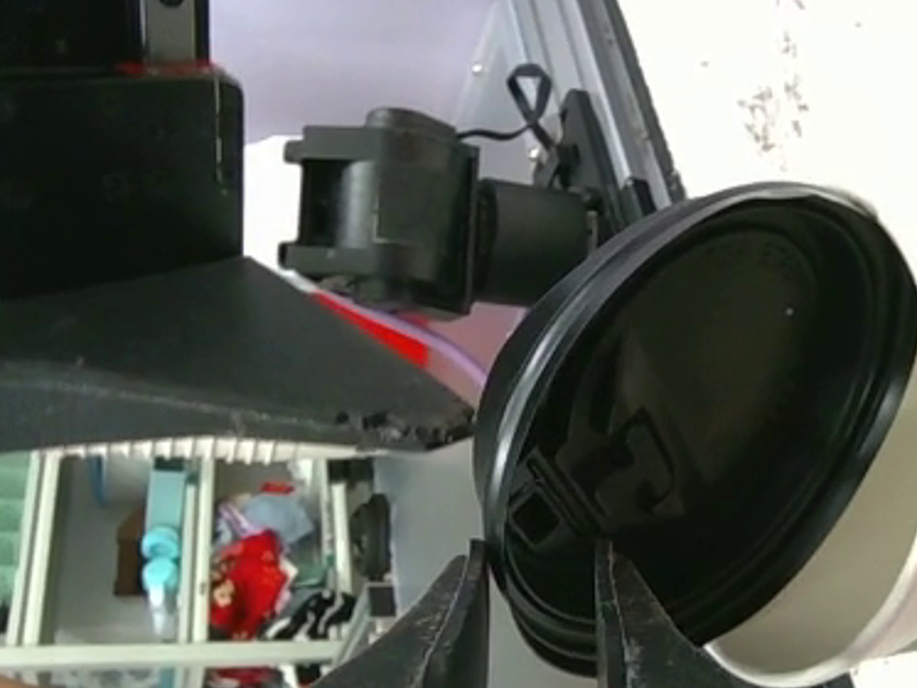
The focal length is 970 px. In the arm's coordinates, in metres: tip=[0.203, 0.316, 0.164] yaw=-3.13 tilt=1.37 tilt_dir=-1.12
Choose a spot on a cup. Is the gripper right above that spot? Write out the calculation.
Cup: pixel (861, 436)
Spot straight below the gripper: (776, 581)
Offset right in the picture ≈ 0.012 m
Offset up in the picture ≈ 0.024 m
Picture right, in the arm's axes = (cos(yaw), sin(yaw)) = (cos(-3.13), sin(-3.13)) = (-1.000, -0.012)
Picture up, in the arm's axes = (-sin(yaw), cos(yaw)) = (0.012, -1.000)
Move = offset right × picture right + offset up × picture up = 0.012 × (-1.000, -0.012) + 0.024 × (0.012, -1.000) = (-0.012, -0.024) m
New position = tip + move = (0.203, 0.316) + (-0.012, -0.024) = (0.191, 0.292) m
Length of the move = √((-0.012)² + (-0.024)²) = 0.027 m
Lined up (within 0.02 m)? 0.027 ≥ 0.02, so no
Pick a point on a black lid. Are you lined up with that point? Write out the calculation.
Black lid: pixel (687, 406)
Spot straight below the gripper: (776, 581)
Offset right in the picture ≈ 0.003 m
Offset up in the picture ≈ 0.029 m
Picture right, in the arm's axes = (cos(yaw), sin(yaw)) = (cos(-3.13), sin(-3.13)) = (-1.000, -0.012)
Picture up, in the arm's axes = (-sin(yaw), cos(yaw)) = (0.012, -1.000)
Move = offset right × picture right + offset up × picture up = 0.003 × (-1.000, -0.012) + 0.029 × (0.012, -1.000) = (-0.003, -0.029) m
New position = tip + move = (0.203, 0.316) + (-0.003, -0.029) = (0.200, 0.287) m
Length of the move = √((-0.003)² + (-0.029)²) = 0.029 m
Lined up (within 0.02 m)? 0.029 ≥ 0.02, so no
